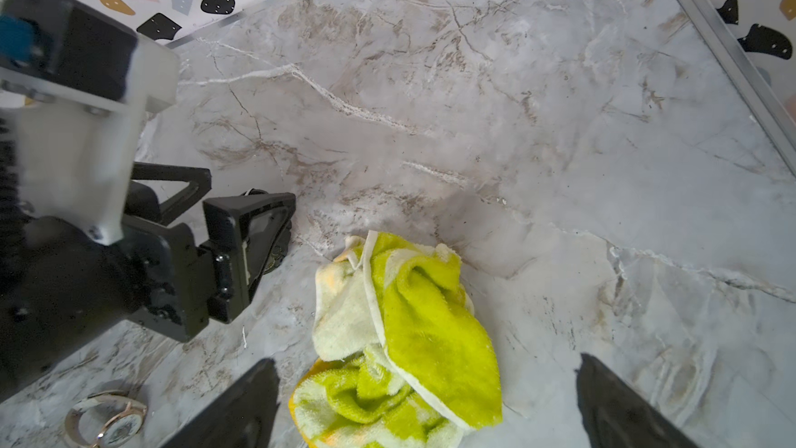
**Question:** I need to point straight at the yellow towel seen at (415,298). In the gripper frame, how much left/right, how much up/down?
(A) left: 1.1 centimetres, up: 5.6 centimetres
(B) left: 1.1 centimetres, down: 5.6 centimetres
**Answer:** B

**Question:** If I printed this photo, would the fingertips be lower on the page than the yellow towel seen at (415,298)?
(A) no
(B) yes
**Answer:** B

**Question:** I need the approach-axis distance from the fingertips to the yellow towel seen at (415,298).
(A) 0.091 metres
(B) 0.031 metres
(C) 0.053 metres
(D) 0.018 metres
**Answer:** A

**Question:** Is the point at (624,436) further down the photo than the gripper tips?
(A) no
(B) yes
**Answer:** B

